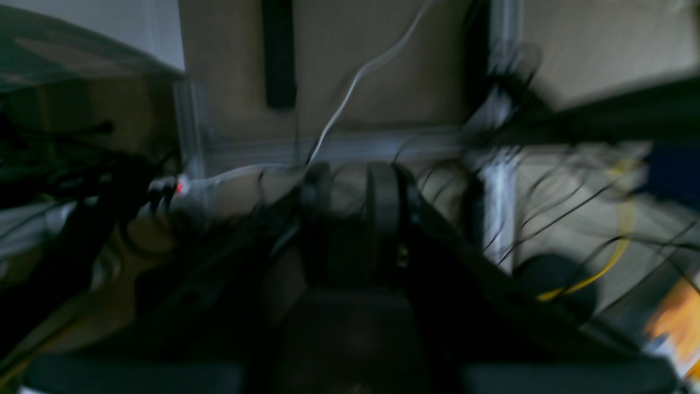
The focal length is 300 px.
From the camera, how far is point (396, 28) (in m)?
0.338

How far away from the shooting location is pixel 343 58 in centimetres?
34.9

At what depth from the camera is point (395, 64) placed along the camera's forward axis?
344 mm

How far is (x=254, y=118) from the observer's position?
0.368 meters

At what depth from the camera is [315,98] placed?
357 mm

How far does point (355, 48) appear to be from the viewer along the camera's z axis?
346mm
